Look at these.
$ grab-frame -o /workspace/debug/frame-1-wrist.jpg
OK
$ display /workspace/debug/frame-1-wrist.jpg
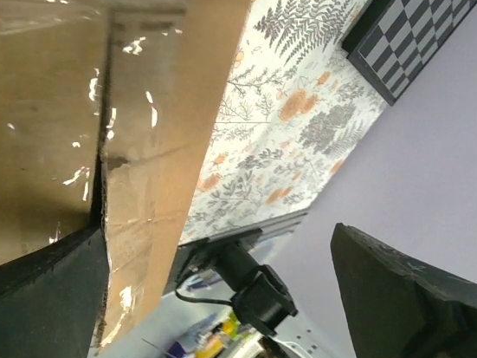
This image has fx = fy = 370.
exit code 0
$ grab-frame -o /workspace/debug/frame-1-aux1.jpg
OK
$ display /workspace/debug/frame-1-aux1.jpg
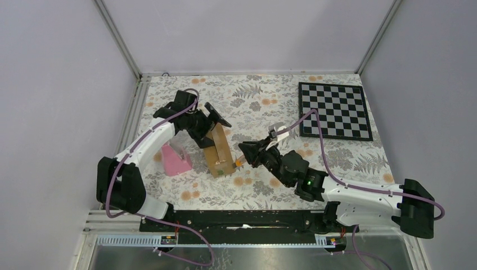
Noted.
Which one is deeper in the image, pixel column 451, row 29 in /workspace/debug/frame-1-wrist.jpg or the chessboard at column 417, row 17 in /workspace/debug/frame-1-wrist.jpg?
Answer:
Pixel column 451, row 29 in /workspace/debug/frame-1-wrist.jpg
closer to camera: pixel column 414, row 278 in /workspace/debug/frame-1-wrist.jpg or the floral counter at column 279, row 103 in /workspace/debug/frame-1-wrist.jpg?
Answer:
Pixel column 414, row 278 in /workspace/debug/frame-1-wrist.jpg
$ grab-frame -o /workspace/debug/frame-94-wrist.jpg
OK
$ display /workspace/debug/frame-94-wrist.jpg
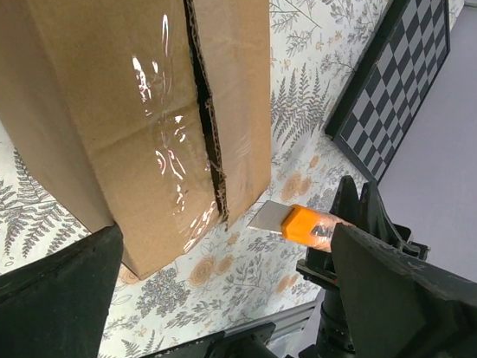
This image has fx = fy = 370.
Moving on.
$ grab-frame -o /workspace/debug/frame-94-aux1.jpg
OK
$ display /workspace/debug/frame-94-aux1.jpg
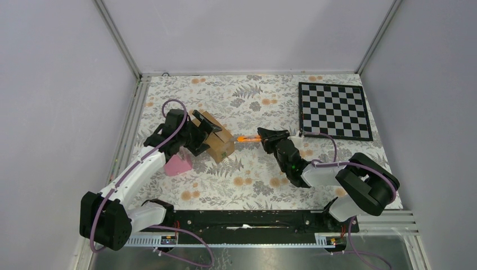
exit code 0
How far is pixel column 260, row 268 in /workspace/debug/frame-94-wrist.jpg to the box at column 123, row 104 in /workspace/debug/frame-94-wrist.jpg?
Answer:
47 centimeters
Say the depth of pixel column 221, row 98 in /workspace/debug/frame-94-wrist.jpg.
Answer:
15 centimeters
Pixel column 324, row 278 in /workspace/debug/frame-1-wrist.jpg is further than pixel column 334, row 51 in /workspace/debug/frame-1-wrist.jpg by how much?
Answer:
43 centimeters
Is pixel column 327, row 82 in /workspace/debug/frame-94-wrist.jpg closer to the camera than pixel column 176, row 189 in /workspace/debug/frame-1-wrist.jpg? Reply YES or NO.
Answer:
NO
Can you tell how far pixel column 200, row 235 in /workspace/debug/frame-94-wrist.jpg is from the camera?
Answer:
18 centimeters
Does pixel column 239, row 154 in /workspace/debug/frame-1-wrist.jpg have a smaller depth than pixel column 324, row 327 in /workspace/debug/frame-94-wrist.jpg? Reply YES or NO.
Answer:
NO
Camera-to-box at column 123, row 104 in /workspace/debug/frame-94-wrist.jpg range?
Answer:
12 centimeters
